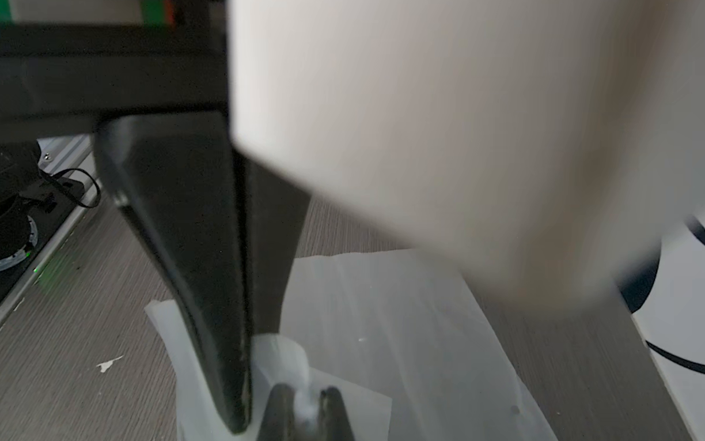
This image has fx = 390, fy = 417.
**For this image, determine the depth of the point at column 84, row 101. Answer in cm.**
Approx. 6.4 cm.

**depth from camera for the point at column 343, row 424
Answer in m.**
Approx. 0.081 m.

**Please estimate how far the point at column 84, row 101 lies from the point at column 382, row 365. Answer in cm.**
Approx. 38.4 cm.

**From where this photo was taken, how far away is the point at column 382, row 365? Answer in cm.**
Approx. 40.7 cm.

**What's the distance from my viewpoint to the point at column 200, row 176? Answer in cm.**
Approx. 7.7 cm.

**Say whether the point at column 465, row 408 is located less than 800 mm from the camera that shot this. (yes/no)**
Yes.

